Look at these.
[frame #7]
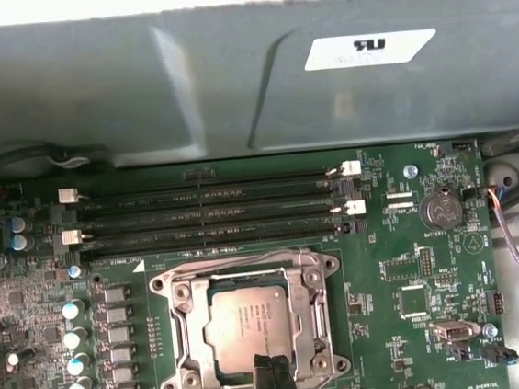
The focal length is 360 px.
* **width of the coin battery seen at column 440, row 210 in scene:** 2.3 cm
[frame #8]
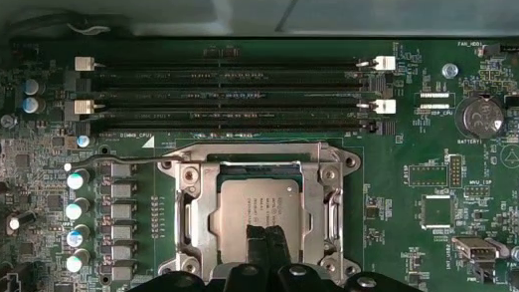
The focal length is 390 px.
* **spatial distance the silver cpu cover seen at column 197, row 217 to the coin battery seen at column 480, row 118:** 15.0 cm
